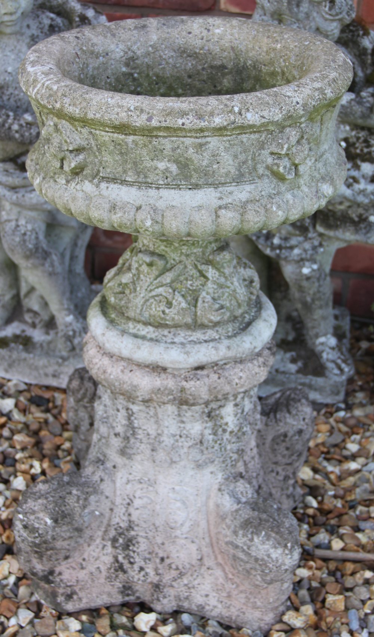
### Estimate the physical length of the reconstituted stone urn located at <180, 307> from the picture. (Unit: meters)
Maybe 0.786 m.

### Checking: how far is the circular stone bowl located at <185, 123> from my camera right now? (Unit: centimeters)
The depth is 133.2 cm.

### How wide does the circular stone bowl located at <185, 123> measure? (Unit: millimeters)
I'd say 346 mm.

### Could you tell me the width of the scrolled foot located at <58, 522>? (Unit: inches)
4.6 in wide.

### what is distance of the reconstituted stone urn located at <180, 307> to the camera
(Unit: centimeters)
Around 154.9 cm.

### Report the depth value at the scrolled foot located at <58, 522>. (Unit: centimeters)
Roughly 162.2 cm.

